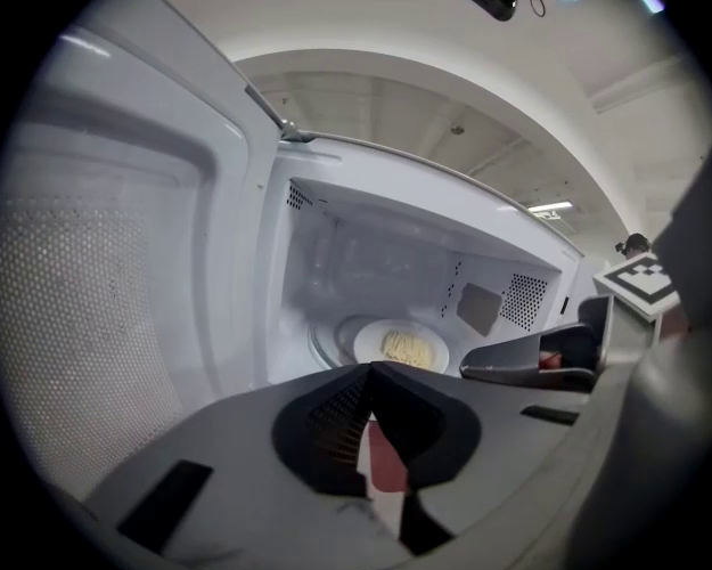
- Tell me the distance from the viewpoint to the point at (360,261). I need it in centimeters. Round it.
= 36
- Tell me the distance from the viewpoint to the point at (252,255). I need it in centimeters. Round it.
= 10
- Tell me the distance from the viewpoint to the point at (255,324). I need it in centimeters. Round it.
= 12
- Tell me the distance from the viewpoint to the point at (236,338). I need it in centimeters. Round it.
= 10
